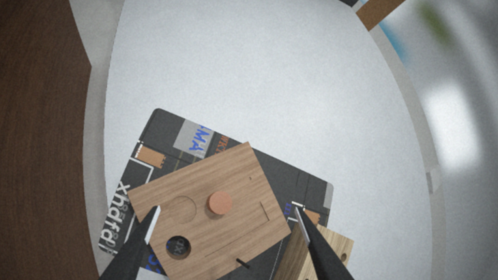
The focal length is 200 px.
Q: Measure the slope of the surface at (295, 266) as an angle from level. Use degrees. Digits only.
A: 90
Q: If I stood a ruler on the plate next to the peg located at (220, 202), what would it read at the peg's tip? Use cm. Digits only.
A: 2
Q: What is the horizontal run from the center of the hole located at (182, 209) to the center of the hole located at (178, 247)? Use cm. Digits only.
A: 5
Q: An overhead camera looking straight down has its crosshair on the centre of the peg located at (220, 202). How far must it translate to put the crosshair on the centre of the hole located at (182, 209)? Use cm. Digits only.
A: 5
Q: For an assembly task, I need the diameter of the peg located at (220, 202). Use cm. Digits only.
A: 3
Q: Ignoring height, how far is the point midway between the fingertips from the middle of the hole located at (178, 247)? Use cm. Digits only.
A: 6
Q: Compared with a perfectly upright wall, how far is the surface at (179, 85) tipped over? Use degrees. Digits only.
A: 90
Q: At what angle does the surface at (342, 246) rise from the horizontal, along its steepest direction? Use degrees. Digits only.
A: 0
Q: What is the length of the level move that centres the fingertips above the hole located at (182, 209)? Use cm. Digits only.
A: 2
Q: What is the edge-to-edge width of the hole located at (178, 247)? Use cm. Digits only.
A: 4
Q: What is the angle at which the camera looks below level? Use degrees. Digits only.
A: 60
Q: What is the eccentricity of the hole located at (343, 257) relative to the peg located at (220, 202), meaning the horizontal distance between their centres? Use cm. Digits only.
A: 25
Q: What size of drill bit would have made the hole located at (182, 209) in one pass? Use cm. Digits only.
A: 4
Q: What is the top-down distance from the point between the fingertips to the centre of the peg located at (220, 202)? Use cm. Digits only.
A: 3
